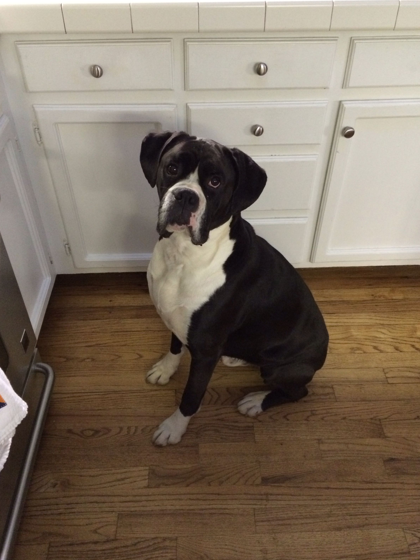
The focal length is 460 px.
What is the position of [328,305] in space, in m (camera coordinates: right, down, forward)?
(0.49, 0.10, 1.89)

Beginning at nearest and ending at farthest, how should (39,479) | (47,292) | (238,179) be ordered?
(238,179), (39,479), (47,292)

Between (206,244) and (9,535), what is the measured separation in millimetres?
842

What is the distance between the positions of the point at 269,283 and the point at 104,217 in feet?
2.31

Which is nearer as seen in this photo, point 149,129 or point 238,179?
point 238,179

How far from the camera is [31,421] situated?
1311mm

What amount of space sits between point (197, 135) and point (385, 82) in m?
0.59

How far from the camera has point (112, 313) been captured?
1813mm

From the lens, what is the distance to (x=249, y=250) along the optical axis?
1206 mm

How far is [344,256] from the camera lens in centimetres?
182

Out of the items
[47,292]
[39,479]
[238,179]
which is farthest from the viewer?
[47,292]

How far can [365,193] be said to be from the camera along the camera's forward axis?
1641mm

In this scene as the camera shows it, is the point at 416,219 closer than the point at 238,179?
No

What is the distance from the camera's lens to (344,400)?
1.55 m

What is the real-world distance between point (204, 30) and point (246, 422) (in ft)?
3.80

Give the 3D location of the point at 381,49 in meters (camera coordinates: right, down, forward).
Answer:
(0.49, -0.66, 1.31)

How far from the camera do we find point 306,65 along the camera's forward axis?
1322 millimetres

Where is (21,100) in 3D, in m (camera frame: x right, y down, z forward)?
(-0.56, -0.53, 1.36)

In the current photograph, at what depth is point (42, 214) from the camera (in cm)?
162

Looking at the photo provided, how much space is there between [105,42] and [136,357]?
101cm

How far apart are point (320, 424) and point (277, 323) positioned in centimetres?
42

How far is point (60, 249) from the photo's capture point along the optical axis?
1726 mm
